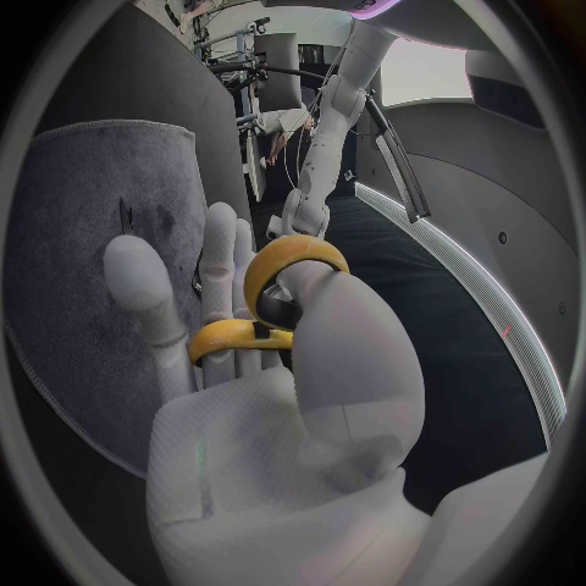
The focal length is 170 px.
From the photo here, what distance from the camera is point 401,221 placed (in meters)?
1.85

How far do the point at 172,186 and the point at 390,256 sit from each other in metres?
1.72

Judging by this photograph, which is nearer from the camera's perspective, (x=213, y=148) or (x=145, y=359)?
(x=145, y=359)

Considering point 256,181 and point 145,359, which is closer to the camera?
point 145,359

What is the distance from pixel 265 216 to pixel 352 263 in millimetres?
1387

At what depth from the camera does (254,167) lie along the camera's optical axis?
1361mm

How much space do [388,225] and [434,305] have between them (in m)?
1.30

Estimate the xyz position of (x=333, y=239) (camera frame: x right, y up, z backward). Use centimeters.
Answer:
(47.4, 44.4, -165.9)

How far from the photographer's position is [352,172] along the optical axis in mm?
2600

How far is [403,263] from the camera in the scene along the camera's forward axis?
1.36 meters

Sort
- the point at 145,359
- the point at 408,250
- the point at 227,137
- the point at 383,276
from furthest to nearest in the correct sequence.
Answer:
the point at 408,250, the point at 383,276, the point at 227,137, the point at 145,359

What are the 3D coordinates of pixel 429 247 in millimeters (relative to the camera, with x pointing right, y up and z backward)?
(1616, 418, -1458)

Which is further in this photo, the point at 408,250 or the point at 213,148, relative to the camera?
the point at 408,250

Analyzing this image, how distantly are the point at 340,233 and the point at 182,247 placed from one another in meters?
1.78

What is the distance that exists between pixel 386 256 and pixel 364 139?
6.378 ft

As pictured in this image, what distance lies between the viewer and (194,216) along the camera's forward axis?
0.24 metres

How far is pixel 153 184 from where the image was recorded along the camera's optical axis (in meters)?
0.14

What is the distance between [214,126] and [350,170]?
3014mm

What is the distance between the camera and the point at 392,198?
1959mm

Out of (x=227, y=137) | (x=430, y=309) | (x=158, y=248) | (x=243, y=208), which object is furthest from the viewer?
(x=430, y=309)

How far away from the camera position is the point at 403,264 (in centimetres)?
134.0

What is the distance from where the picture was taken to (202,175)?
10.82 inches

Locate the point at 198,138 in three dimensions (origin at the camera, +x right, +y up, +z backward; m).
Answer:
(-0.183, 0.249, -0.247)
